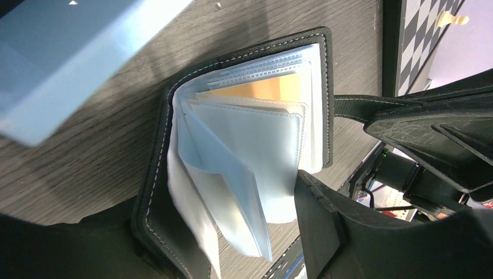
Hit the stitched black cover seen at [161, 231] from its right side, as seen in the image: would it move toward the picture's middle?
no
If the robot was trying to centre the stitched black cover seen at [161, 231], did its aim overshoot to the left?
no
